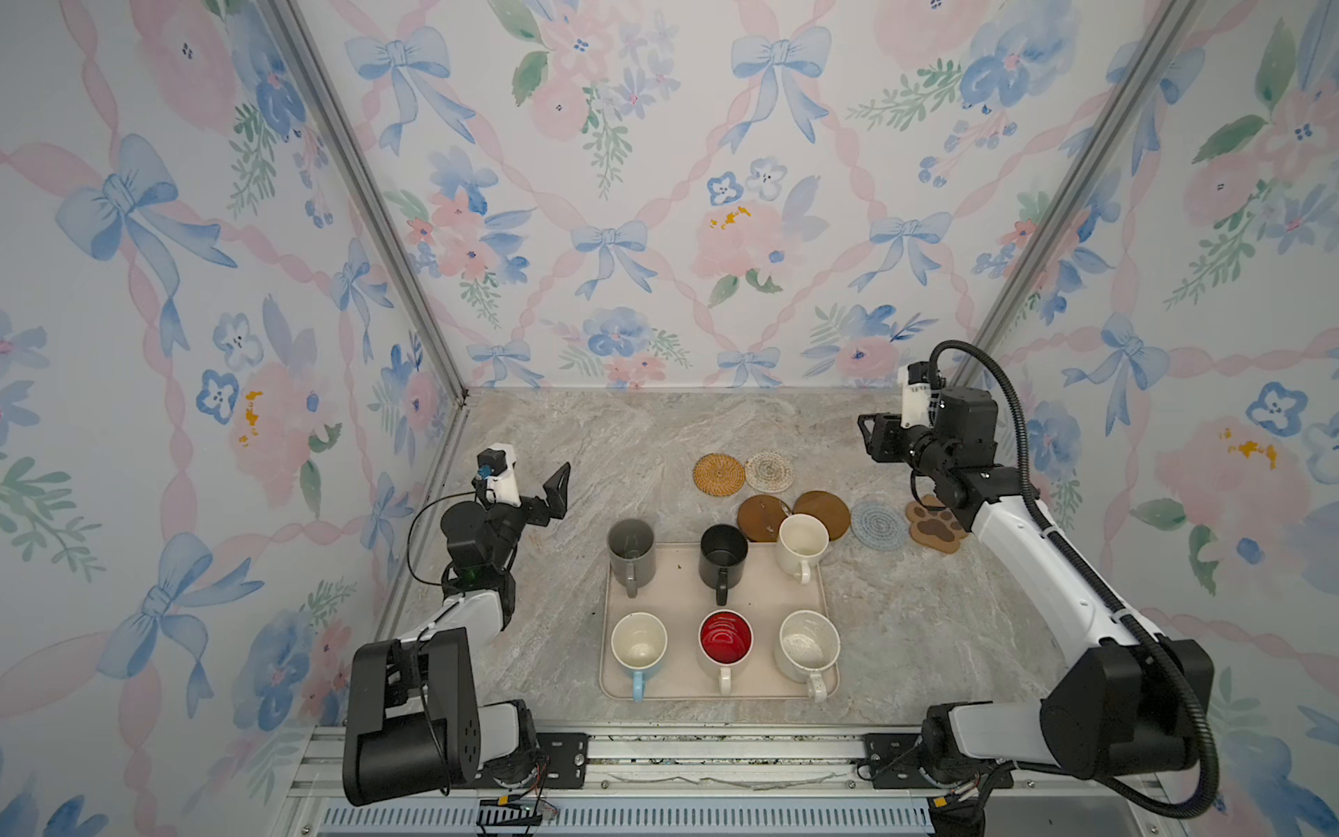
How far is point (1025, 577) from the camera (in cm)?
51.5
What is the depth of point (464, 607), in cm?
58.6
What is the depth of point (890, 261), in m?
1.013
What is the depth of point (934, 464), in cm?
66.7
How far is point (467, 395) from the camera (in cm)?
125.1
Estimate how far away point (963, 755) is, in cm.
63.4
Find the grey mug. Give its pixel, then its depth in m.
(631, 541), 0.878 m
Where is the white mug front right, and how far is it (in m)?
(808, 642), 0.852 m
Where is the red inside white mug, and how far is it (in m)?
(726, 636), 0.853 m
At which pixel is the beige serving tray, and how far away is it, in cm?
(766, 594), 92.5 cm
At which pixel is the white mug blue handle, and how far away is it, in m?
(639, 642), 0.847 m
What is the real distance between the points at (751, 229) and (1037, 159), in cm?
47.5
